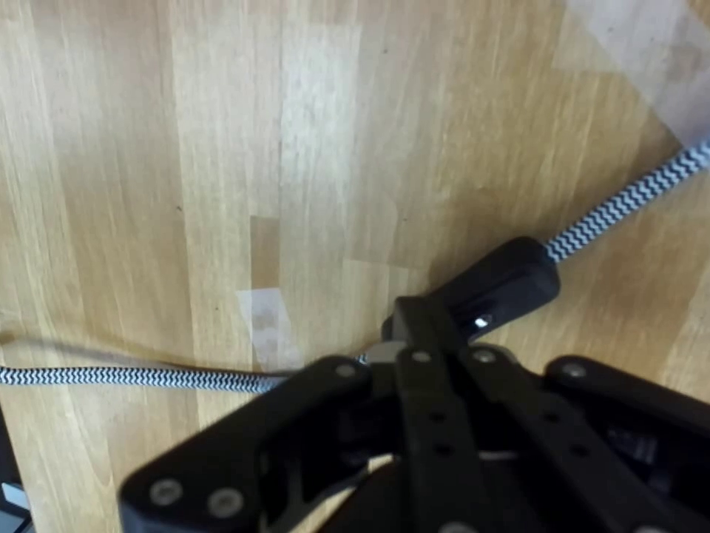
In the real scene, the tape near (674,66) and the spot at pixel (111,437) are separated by 26.0 cm, point to point.
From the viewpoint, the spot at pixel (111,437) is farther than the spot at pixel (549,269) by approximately 9.2 cm.
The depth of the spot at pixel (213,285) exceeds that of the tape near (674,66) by 6.1 cm.
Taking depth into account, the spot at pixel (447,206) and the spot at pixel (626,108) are 5.3 cm apart.
